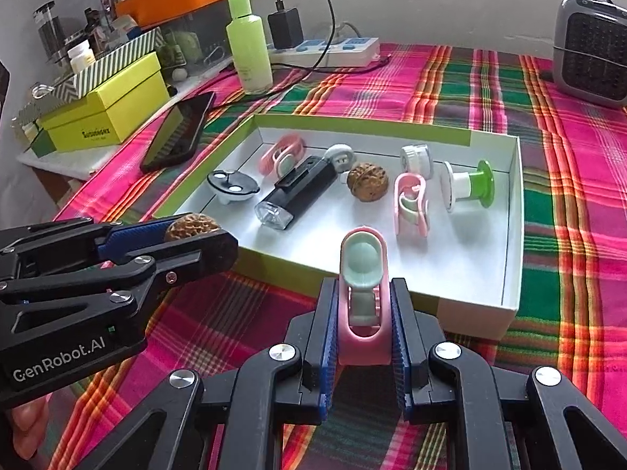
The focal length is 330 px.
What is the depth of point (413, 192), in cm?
22.9
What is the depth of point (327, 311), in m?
0.098
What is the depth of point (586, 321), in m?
0.151
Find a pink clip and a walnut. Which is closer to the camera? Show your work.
Pink clip: pixel (363, 271), depth ≈ 11.3 cm
Walnut: pixel (366, 179), depth ≈ 23.0 cm
Comparison: 11.3 < 23.0
Closer: pink clip
